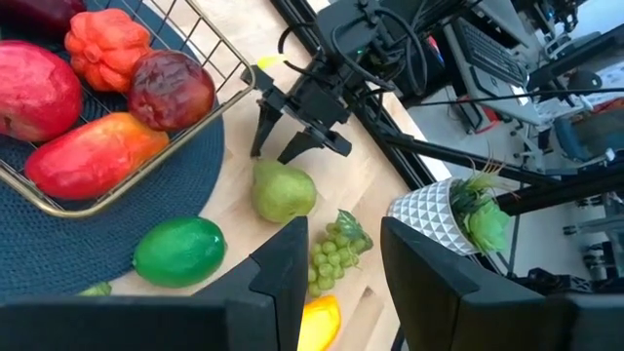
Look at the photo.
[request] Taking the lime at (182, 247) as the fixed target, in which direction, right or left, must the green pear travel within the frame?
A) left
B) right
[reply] A) left
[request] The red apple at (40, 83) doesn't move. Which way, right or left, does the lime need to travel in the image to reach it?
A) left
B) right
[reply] A) left
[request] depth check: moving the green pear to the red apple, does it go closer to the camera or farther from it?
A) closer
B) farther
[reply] A) closer
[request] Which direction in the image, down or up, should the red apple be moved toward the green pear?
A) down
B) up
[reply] A) down
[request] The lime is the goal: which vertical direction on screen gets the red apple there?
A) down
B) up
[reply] A) down
